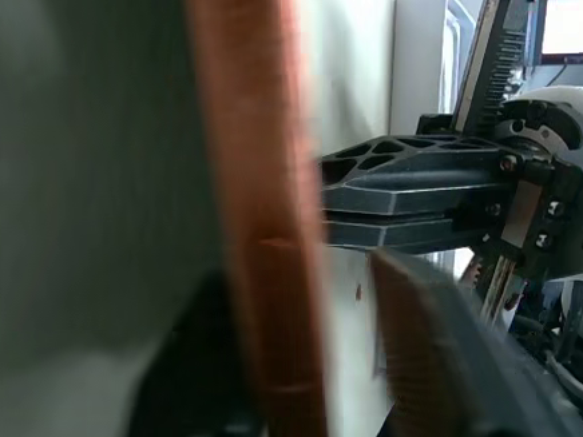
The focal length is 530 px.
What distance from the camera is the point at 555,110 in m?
0.16

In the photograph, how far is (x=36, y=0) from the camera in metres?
0.07

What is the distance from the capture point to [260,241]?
6.1 cm

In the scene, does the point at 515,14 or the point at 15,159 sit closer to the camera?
the point at 15,159

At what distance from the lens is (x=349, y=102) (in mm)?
192

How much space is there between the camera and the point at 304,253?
2.41 inches

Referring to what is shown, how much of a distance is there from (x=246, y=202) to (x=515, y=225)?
0.12 m

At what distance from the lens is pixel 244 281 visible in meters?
0.06

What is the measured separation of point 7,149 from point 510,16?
0.15m

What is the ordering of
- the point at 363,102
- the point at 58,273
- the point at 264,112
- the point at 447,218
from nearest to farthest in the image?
the point at 264,112
the point at 58,273
the point at 447,218
the point at 363,102

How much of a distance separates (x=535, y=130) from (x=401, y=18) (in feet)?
0.29

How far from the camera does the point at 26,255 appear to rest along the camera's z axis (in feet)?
0.24

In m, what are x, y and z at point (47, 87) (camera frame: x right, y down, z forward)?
(-0.035, -0.019, 0.074)

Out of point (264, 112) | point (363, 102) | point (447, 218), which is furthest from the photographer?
point (363, 102)

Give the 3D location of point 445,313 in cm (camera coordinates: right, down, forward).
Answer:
(2.1, 1.3, 7.2)

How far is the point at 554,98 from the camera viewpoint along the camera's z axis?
174mm

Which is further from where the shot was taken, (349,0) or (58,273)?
(349,0)

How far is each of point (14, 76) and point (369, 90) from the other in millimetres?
158

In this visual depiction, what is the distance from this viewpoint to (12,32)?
6.9 cm

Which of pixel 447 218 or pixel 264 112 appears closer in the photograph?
pixel 264 112

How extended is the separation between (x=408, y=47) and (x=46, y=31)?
0.19m

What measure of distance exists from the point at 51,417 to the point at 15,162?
0.135 ft

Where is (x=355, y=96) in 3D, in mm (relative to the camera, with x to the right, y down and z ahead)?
(23, -45, 196)
